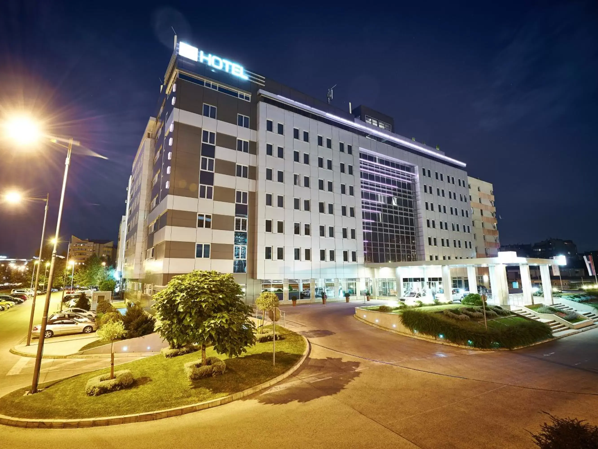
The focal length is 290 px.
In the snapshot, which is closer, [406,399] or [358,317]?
[406,399]

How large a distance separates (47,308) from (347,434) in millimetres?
12115

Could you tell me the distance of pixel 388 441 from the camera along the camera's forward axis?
25.5 ft

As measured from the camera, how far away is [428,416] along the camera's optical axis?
30.3 feet

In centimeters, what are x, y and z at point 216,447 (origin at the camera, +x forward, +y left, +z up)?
(753, 213, -572)

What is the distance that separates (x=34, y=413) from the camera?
9486 millimetres

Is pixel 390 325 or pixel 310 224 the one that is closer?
pixel 390 325

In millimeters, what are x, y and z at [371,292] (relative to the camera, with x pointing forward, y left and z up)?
(48305, -11726, -11058)

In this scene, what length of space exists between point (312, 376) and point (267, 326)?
9.11m

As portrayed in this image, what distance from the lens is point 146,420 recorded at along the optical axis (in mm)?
9217

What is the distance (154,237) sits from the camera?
1530 inches

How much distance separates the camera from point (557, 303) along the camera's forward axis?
3319 centimetres

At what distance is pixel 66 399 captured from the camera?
1072cm

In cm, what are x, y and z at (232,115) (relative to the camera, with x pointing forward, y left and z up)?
(4048, 927, 1506)

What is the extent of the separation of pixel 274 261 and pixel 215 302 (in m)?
27.3

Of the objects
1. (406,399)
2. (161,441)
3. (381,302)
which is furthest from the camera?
(381,302)

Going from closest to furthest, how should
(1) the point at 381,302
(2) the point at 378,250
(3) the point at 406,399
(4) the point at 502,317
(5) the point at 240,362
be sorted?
1. (3) the point at 406,399
2. (5) the point at 240,362
3. (4) the point at 502,317
4. (1) the point at 381,302
5. (2) the point at 378,250

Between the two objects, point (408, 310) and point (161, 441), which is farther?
point (408, 310)

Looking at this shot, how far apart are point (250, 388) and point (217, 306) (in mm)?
3459

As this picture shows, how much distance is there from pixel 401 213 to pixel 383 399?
50516 millimetres

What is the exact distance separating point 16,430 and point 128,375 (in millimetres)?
3669

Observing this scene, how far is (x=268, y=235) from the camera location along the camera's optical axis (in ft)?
130

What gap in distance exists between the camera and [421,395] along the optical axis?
10.9 m
